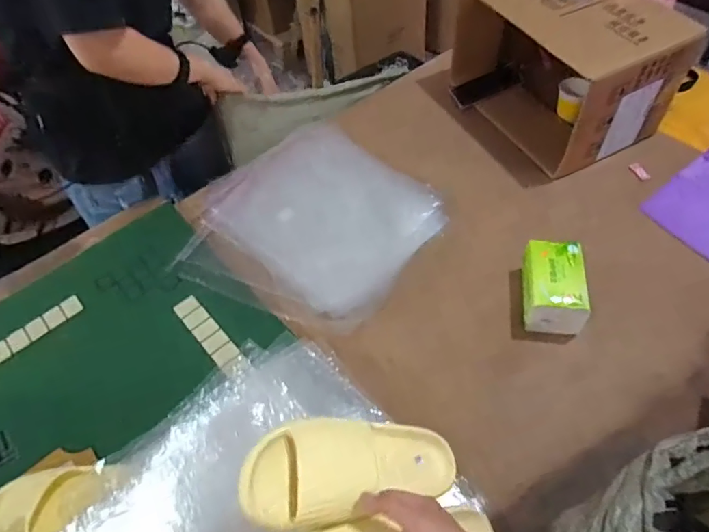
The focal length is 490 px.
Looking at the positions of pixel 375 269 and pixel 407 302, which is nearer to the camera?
pixel 407 302

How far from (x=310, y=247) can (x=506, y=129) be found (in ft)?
1.667

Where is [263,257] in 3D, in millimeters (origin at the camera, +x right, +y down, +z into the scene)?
(-158, -15, 889)

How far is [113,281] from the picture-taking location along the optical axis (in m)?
0.893

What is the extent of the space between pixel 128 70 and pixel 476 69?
685mm

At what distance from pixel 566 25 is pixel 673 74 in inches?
8.35

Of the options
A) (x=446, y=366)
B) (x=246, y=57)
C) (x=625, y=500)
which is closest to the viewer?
(x=625, y=500)

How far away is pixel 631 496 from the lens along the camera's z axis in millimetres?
493

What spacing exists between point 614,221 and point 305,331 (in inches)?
23.30

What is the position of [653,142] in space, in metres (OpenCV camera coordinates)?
(0.589, -0.243, 0.918)

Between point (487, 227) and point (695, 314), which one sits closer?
point (695, 314)

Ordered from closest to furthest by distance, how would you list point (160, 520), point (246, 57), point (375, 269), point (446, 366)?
1. point (160, 520)
2. point (446, 366)
3. point (375, 269)
4. point (246, 57)

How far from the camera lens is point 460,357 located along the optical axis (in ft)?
2.418

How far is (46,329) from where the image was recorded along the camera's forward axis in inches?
33.62

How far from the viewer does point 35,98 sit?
859mm

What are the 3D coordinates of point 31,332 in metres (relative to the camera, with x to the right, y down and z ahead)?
(-0.520, 0.108, 0.844)

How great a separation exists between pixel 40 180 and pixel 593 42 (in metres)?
1.259

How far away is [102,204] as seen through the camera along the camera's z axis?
0.967m

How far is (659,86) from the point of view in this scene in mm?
844

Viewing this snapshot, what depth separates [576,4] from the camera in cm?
85.9

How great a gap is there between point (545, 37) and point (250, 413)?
0.790 m

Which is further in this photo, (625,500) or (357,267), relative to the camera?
(357,267)

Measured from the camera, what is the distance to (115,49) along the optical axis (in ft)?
2.547
